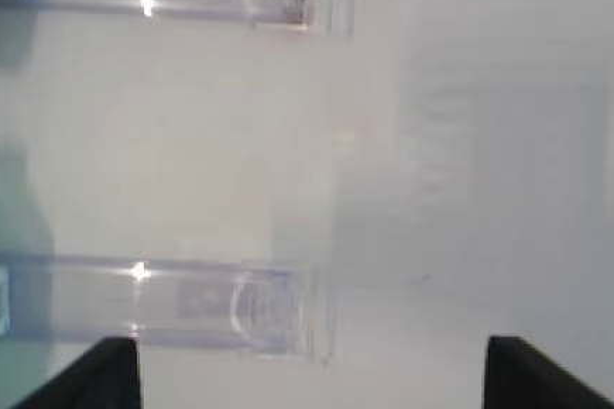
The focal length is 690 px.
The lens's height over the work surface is 26.6 centimetres.
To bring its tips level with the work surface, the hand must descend 14.9 centimetres.
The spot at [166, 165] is 0.0 centimetres above the work surface.
